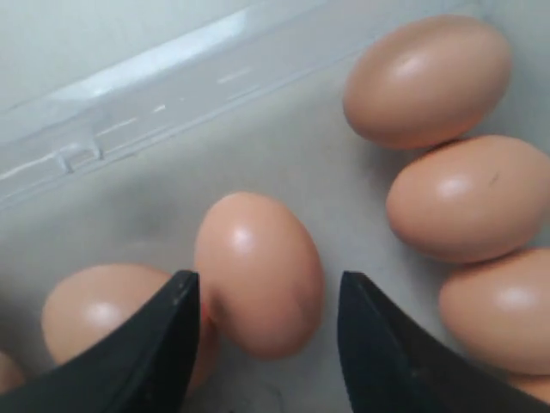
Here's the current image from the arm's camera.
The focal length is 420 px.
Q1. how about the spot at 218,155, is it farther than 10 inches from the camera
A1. No

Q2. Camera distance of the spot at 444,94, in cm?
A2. 12.9 centimetres

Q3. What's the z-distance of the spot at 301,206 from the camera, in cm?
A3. 17.9 centimetres

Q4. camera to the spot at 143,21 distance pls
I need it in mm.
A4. 180 millimetres

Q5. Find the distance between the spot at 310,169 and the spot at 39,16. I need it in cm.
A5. 13.0 centimetres

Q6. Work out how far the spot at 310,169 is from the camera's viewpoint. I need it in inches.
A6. 7.1 inches

